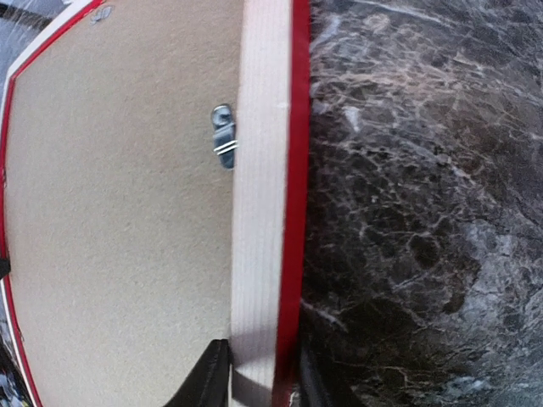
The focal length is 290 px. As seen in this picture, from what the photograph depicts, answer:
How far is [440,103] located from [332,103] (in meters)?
0.036

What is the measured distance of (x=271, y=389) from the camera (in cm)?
8.2

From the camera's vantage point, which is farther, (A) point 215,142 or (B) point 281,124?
(A) point 215,142

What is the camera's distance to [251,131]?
8.4cm

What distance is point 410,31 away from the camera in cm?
7.7

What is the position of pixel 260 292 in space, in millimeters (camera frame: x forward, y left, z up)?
(84, 1, -27)

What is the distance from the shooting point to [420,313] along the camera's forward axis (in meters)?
0.079

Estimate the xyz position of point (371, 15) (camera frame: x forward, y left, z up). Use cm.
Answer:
(8.2, -3.7, 6.6)

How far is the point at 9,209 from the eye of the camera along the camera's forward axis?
0.671ft

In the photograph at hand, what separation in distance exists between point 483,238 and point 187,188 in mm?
105

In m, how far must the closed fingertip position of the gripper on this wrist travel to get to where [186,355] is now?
0.044

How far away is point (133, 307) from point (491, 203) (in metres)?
0.153

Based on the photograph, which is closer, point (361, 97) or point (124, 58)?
point (361, 97)

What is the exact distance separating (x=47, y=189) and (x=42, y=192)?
1.0 centimetres

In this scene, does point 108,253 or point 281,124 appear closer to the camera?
point 281,124

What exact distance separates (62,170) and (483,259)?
8.41 inches

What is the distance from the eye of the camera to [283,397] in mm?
88

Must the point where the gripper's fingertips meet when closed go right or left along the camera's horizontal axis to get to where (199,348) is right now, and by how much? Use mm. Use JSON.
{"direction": "left", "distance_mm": 27}

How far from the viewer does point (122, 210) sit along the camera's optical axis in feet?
0.416

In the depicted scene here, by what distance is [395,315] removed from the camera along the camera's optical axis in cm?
8.3

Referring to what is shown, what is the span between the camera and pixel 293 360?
0.294 ft

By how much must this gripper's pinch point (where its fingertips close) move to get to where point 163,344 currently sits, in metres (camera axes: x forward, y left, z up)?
(0.026, 0.047, -0.014)

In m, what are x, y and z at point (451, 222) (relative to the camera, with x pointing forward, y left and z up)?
(0.075, -0.057, -0.006)

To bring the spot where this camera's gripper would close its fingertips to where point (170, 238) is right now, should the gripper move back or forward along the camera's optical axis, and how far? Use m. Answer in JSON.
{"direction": "forward", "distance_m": 0.021}

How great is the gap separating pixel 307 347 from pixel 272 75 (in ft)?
0.282
